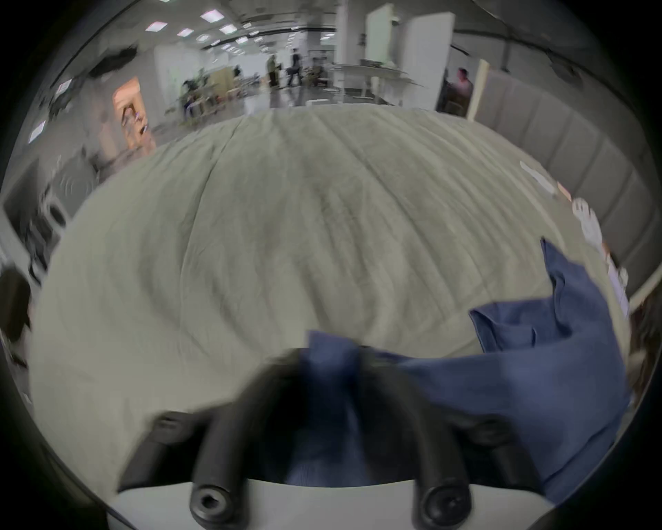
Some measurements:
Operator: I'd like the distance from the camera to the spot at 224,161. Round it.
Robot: 26 cm.
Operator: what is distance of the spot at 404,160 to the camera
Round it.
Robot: 25 cm.
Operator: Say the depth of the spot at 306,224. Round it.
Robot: 17 cm.
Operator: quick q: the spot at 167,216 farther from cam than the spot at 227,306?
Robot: Yep.
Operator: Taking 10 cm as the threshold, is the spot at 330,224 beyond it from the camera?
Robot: Yep.
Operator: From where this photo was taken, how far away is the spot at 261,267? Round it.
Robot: 14 cm.
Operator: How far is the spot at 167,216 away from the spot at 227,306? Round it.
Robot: 17 cm.
